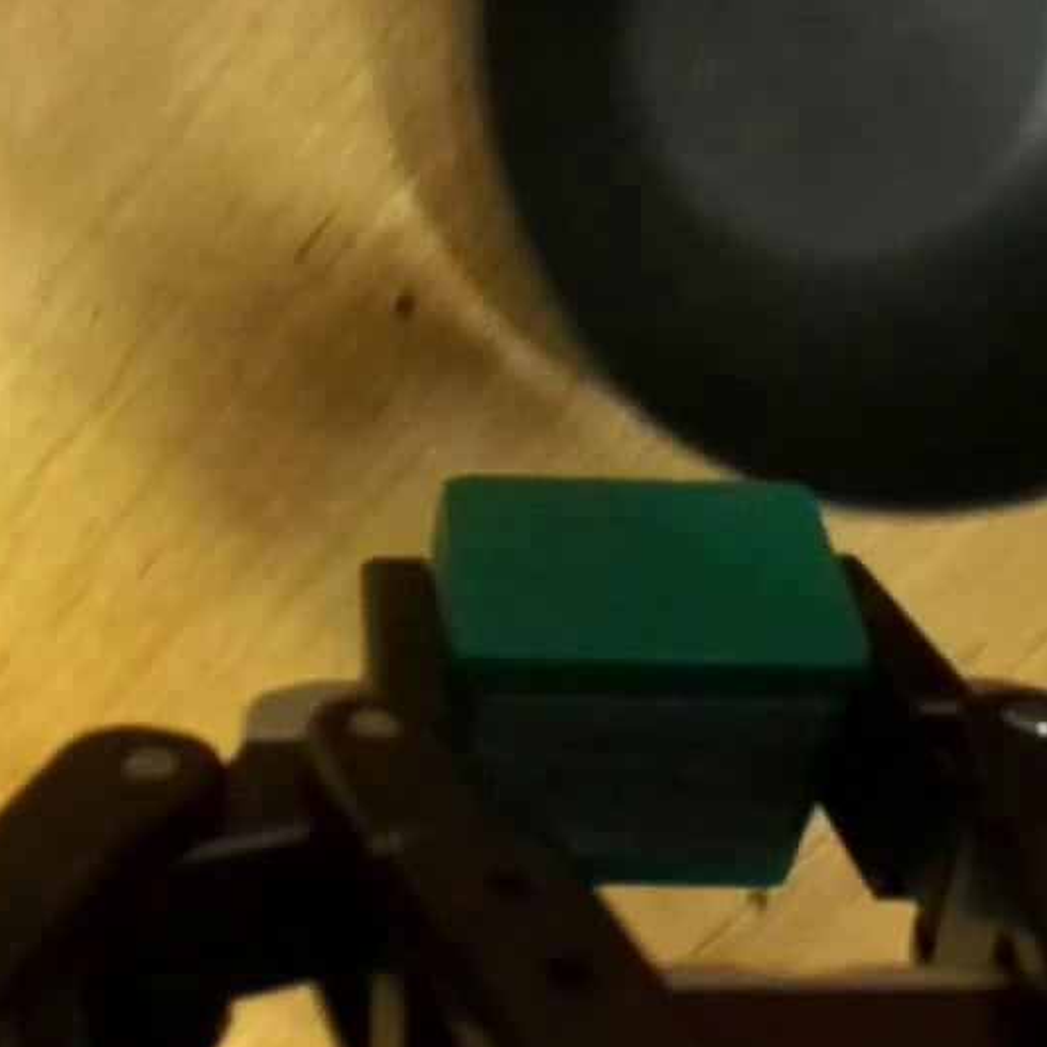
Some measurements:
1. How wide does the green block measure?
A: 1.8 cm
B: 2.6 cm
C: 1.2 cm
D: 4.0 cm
D: 4.0 cm
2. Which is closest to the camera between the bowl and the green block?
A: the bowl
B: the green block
B: the green block
